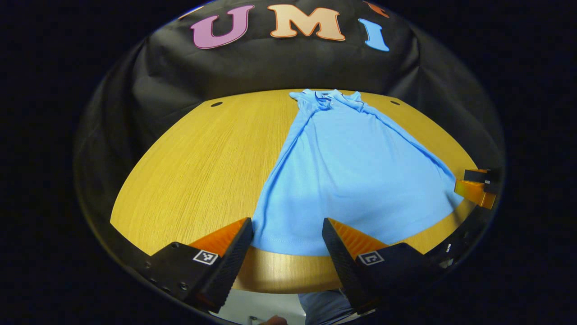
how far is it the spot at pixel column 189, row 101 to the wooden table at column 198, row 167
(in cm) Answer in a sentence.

distance from the spot at pixel column 189, row 101 to the wooden table at column 198, row 167 is roughly 59.2cm

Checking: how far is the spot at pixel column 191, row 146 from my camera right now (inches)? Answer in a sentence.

Seen from the camera, the spot at pixel column 191, row 146 lies at a depth of 10.9in.

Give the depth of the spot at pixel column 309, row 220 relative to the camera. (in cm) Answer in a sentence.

The z-distance from the camera to the spot at pixel column 309, row 220 is 14.9cm.

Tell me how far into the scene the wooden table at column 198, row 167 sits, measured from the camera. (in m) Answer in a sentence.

The z-distance from the camera to the wooden table at column 198, row 167 is 0.222m.

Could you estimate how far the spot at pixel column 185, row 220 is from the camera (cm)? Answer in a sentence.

Measured from the camera, the spot at pixel column 185, row 220 is 14.4cm away.

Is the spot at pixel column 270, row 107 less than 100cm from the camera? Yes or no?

yes

